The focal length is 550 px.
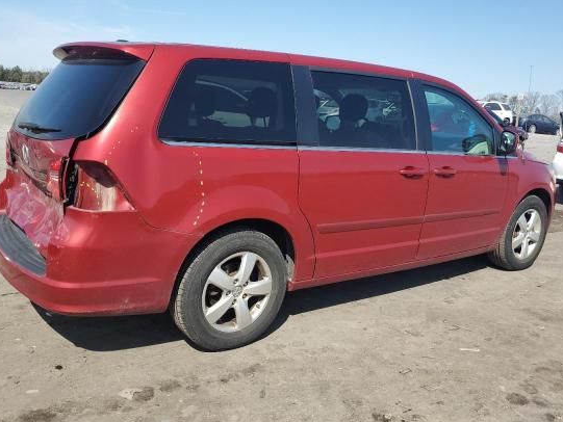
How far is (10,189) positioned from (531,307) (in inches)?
163

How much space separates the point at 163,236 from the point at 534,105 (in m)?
82.2

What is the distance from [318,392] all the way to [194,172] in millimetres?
1401

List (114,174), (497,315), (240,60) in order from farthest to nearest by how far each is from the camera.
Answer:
(497,315) > (240,60) > (114,174)

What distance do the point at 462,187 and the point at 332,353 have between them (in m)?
1.94

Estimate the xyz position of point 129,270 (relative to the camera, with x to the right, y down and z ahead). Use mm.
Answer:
(-821, 323, 2936)

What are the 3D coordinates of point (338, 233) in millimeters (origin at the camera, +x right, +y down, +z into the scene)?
(394, 153, 3772)

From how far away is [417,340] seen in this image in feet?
12.4

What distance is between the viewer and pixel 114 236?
284 centimetres

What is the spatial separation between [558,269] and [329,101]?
350 cm

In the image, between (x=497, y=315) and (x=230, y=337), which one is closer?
(x=230, y=337)

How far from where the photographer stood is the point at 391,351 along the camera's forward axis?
141 inches

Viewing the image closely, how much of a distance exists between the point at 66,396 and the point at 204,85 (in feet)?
6.10

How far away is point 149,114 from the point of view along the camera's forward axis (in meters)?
2.94

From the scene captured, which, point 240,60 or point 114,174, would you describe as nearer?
point 114,174

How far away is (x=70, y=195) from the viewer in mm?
2848

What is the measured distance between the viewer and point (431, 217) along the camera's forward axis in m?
4.37

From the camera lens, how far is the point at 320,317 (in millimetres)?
4058

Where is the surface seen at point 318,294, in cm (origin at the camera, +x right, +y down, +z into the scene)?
(31, 69, 454)

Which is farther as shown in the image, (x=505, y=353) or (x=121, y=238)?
(x=505, y=353)

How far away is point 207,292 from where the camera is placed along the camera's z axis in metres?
3.35

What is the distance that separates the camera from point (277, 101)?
349 cm

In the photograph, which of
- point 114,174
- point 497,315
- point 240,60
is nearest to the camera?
point 114,174
